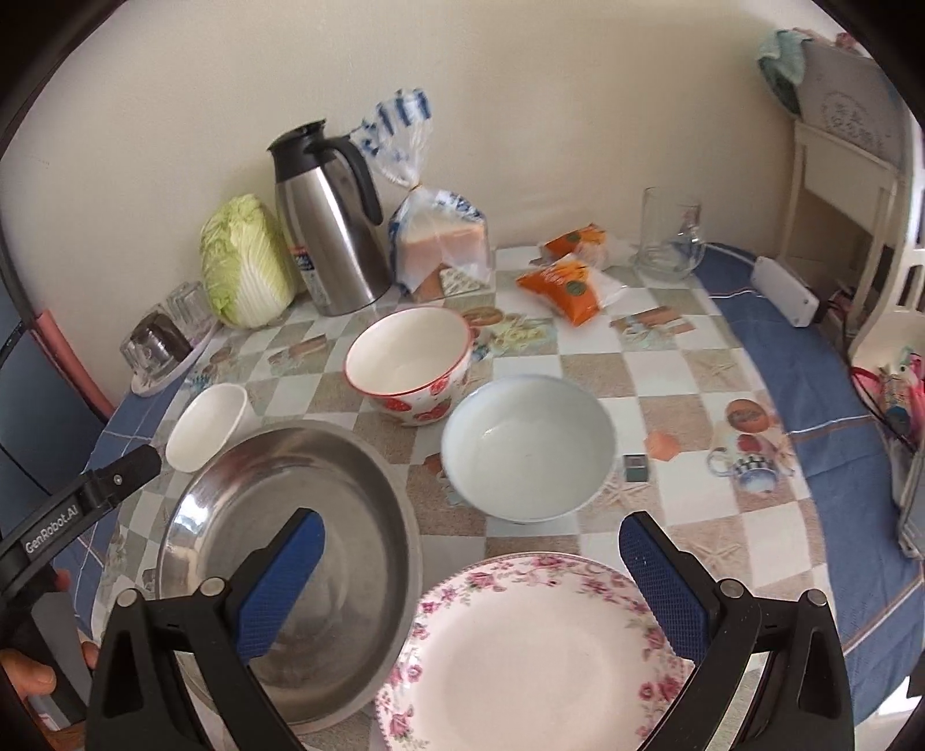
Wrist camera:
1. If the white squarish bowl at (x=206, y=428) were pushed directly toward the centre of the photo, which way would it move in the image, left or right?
right
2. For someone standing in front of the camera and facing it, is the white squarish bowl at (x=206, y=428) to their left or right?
right
